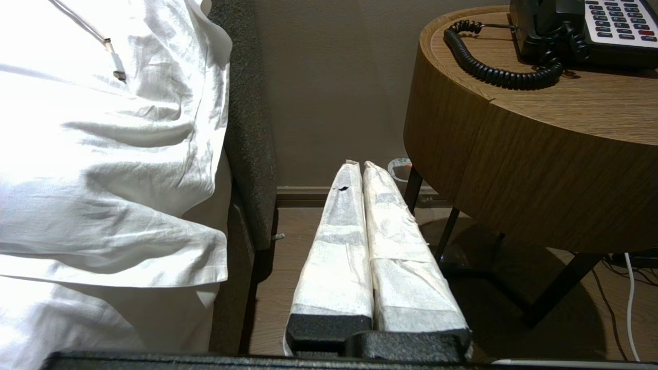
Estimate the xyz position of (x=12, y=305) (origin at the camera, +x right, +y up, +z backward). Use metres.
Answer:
(-0.210, -0.076, -0.215)

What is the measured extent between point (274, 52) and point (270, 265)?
1.812ft

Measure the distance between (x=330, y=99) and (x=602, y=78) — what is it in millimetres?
534

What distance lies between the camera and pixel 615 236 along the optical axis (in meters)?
0.372

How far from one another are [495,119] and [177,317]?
398mm

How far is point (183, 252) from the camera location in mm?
295

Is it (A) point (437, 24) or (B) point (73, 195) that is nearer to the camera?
(B) point (73, 195)

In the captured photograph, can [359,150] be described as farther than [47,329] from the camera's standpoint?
Yes

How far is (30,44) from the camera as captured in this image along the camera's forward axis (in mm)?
278

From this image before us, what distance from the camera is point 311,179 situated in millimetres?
1018

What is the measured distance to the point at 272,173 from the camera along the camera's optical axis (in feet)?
2.803

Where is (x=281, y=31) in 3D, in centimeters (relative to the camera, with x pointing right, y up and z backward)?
(-10.4, 32.7, -68.6)

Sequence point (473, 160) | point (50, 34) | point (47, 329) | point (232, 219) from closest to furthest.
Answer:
point (47, 329) < point (50, 34) < point (473, 160) < point (232, 219)

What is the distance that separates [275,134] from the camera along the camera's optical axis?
0.879 metres

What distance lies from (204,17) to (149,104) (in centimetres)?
12.1

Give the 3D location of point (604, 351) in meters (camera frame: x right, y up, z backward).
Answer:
(0.602, -0.359, -0.730)

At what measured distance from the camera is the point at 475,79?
0.385 metres

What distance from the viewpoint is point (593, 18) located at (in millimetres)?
426

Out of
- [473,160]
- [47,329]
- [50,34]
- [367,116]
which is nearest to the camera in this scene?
[47,329]

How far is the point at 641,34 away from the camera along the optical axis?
398 millimetres

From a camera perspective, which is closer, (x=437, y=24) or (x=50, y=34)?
(x=50, y=34)

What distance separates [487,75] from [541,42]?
0.292 ft

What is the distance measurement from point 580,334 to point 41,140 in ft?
3.304
